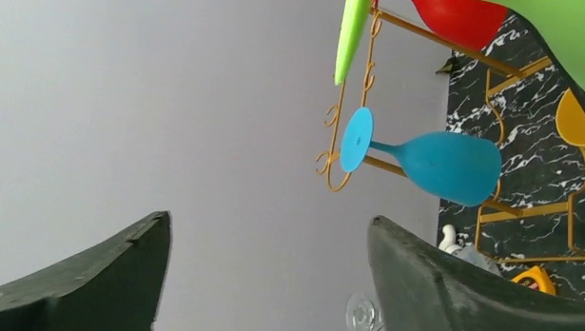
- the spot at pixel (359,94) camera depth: 85 cm.
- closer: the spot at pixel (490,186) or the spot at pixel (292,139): The spot at pixel (490,186).
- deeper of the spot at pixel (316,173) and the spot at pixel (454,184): The spot at pixel (316,173).
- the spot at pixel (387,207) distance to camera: 81 cm.
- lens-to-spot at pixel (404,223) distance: 81 cm.
